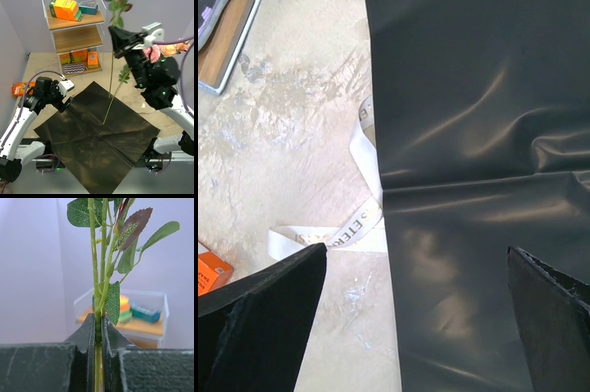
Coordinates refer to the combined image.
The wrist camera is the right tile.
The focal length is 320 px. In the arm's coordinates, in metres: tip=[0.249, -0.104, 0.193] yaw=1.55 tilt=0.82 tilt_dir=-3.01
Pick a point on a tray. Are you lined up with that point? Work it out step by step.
Tray: pixel (225, 42)
Spot straight below the gripper: (450, 216)
Offset right in the picture ≈ -0.237 m
Offset up in the picture ≈ 0.181 m
Picture right, in the arm's axes = (cos(yaw), sin(yaw)) = (cos(1.55), sin(1.55)) = (0.021, 1.000)
Picture up, in the arm's axes = (-sin(yaw), cos(yaw)) = (-1.000, 0.021)
Move = offset right × picture right + offset up × picture up = -0.237 × (0.021, 1.000) + 0.181 × (-1.000, 0.021) = (-0.186, -0.233) m
Goal = tip + move = (0.249, -0.104) + (-0.186, -0.233) = (0.063, -0.337) m
Length of the move = √((-0.186)² + (-0.233)²) = 0.298 m
Lined up (within 0.02 m)? 0.298 ≥ 0.02, so no
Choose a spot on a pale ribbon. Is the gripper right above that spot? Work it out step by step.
Pale ribbon: pixel (367, 220)
Spot straight below the gripper: (450, 216)
Offset right in the picture ≈ -0.088 m
Offset up in the picture ≈ -0.006 m
Picture right, in the arm's axes = (cos(yaw), sin(yaw)) = (cos(1.55), sin(1.55)) = (0.021, 1.000)
Picture up, in the arm's axes = (-sin(yaw), cos(yaw)) = (-1.000, 0.021)
Move = offset right × picture right + offset up × picture up = -0.088 × (0.021, 1.000) + (-0.006) × (-1.000, 0.021) = (0.004, -0.088) m
Goal = tip + move = (0.249, -0.104) + (0.004, -0.088) = (0.253, -0.192) m
Length of the move = √(0.004² + (-0.088)²) = 0.088 m
Lined up (within 0.02 m)? 0.088 ≥ 0.02, so no
